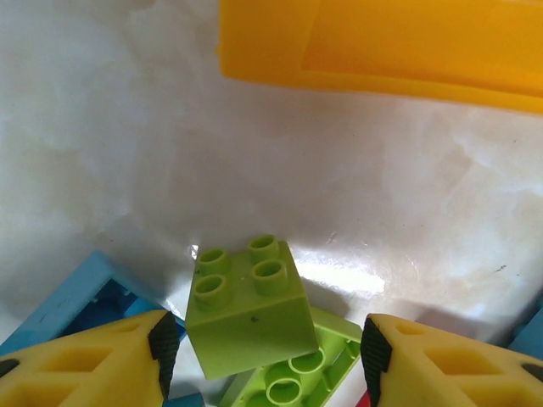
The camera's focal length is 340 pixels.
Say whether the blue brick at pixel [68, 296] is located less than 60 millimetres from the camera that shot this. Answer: No.
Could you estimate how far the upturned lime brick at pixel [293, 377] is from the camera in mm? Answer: 117 millimetres.
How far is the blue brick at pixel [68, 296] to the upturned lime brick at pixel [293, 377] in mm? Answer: 78 millimetres.
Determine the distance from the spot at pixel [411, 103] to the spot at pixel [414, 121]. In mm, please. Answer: 6 millimetres.
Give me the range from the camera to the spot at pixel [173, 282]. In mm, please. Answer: 113 millimetres.
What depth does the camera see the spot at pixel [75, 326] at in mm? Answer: 91 millimetres.
